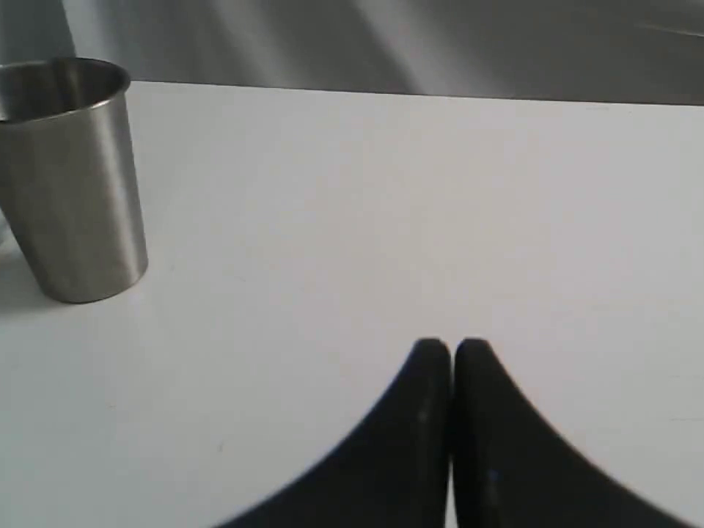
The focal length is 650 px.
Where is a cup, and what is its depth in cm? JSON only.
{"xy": [62, 176], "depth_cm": 34.4}
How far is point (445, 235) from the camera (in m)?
0.48
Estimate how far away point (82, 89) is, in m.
0.39
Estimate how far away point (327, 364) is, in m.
0.36
